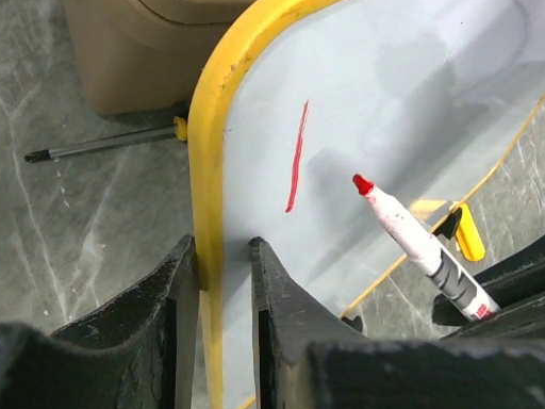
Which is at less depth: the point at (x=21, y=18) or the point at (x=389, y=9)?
The point at (x=389, y=9).

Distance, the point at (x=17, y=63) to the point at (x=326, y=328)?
11.3 inches.

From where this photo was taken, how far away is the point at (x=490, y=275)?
6.3 inches.

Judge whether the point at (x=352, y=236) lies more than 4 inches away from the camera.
Yes.

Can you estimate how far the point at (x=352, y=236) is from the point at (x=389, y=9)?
4.8 inches.

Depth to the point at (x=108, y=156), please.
11.8 inches.

